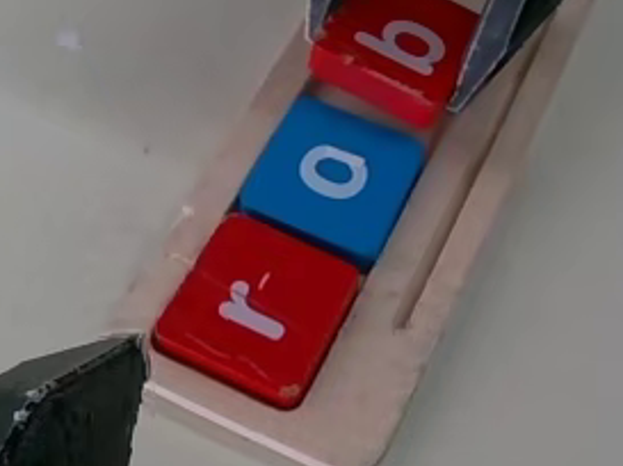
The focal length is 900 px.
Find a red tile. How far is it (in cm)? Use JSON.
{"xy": [254, 318], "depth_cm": 17.5}
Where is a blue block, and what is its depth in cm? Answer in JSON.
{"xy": [332, 181], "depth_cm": 18.9}
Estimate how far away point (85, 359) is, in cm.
9.0
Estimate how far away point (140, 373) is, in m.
0.104
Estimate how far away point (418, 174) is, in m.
0.196
